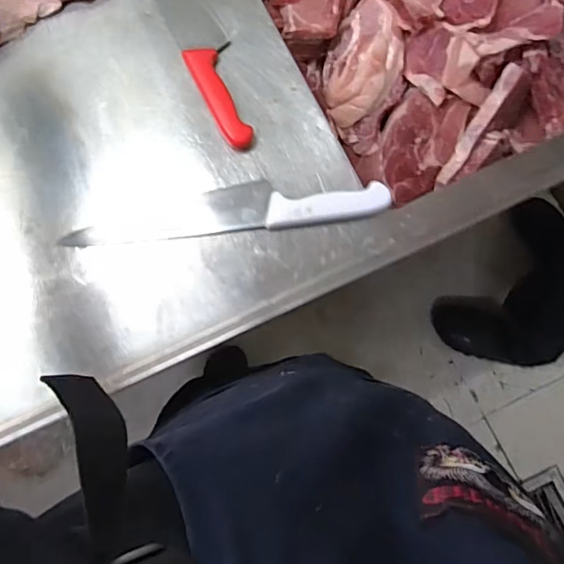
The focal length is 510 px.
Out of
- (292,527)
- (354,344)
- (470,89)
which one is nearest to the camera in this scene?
(292,527)

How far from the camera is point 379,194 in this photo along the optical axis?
568 millimetres

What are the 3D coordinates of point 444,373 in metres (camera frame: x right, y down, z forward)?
(0.426, 0.231, 1.466)

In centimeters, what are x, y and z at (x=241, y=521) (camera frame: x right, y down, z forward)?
(-2.0, 10.4, 24.5)

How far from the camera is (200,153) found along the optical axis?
0.585 metres

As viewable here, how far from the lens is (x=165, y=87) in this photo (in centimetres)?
58.6

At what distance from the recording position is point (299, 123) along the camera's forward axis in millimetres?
591

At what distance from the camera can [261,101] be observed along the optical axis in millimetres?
588

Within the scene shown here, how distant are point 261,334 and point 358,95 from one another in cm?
77.6

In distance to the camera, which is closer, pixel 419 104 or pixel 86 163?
pixel 86 163

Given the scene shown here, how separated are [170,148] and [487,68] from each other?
537 mm

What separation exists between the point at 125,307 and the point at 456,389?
112.9cm

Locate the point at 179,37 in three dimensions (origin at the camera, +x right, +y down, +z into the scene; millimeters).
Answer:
(-129, -307, 587)

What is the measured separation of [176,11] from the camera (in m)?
0.592

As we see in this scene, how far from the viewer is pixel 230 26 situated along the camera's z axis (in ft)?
1.930

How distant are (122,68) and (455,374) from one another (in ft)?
3.955

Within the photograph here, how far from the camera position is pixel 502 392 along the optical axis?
1.464 meters

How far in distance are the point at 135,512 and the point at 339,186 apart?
1.405 feet

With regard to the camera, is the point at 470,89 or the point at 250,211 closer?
the point at 250,211

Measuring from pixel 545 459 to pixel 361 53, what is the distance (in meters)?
1.187

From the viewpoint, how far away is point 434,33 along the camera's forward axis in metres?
0.769

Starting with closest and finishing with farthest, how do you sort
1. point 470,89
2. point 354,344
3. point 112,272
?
1. point 112,272
2. point 470,89
3. point 354,344
